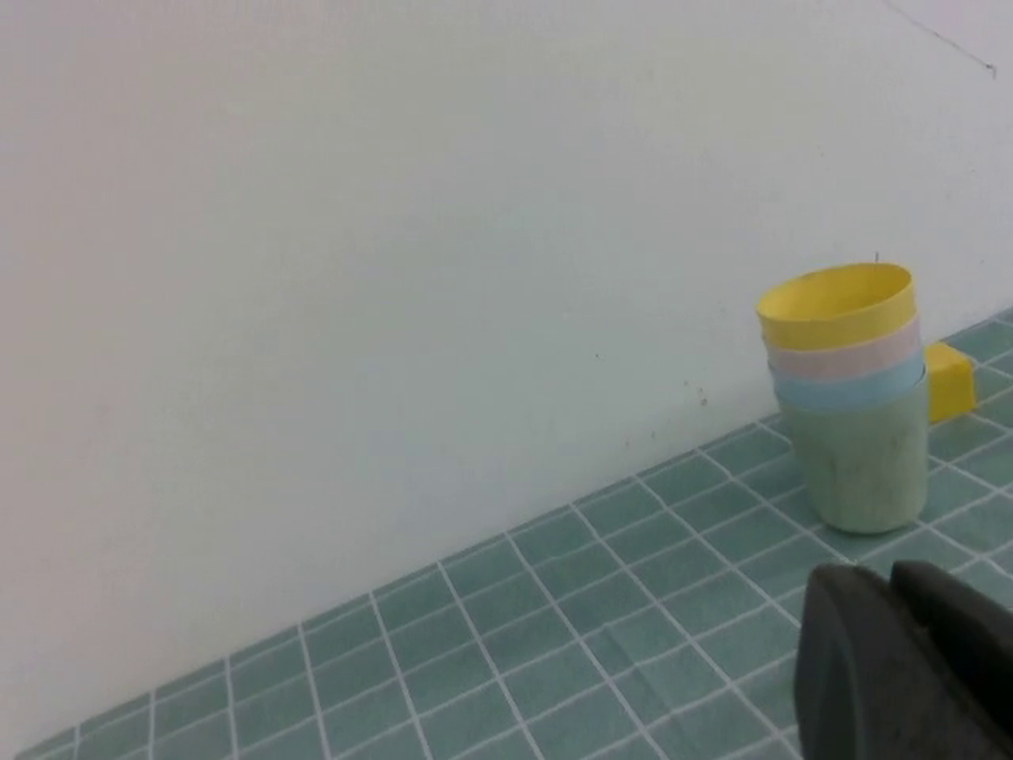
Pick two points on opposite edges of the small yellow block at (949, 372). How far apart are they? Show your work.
Real span ≈ 4.6 cm
Edge pixels: (948, 345), (953, 416)
Apparent span = √((953 - 948)² + (416 - 345)²) = 71 px
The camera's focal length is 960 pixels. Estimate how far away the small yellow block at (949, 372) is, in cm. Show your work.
Depth = focal length · real span / apparent span = 960 · 4.6 / 71 = 62.2 cm
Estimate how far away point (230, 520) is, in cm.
61.0
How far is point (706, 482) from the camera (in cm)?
65.2
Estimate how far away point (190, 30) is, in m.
0.52
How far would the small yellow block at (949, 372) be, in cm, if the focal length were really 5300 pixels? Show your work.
Depth = focal length · real span / apparent span = 5300 · 4.6 / 71 = 343.4 cm
